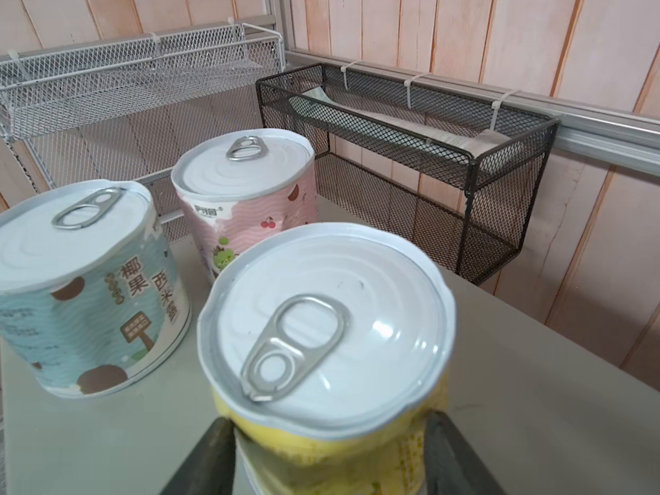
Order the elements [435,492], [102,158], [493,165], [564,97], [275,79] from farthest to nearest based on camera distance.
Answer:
[102,158] → [275,79] → [564,97] → [493,165] → [435,492]

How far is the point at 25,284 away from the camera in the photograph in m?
0.125

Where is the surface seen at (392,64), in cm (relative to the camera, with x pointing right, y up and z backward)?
(8.0, 22.6, -45.7)

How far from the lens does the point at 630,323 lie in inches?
13.96

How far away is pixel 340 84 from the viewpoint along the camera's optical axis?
0.487m

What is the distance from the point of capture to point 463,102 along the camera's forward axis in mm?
352

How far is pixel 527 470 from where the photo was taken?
126 mm

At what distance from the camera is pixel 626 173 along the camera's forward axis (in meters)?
0.312

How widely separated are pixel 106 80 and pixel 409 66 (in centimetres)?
36.5

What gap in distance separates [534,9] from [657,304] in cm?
27.4

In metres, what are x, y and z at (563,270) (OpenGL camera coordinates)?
(0.249, -0.022, -0.388)

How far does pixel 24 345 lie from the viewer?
13.7cm

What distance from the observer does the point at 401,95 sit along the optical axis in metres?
0.409

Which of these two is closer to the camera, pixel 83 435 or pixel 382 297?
pixel 382 297

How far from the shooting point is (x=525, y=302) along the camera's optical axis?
0.439 metres

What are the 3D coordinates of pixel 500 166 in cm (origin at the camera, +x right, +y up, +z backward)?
(12.7, 5.7, -26.7)

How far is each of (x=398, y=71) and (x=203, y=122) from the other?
32.9 centimetres

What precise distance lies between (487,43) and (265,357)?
1.276 ft

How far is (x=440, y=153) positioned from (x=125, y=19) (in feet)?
1.537

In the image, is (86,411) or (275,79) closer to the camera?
(86,411)

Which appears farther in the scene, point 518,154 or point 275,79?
point 275,79

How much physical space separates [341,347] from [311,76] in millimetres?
480

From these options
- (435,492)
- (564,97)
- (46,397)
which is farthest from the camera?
(564,97)
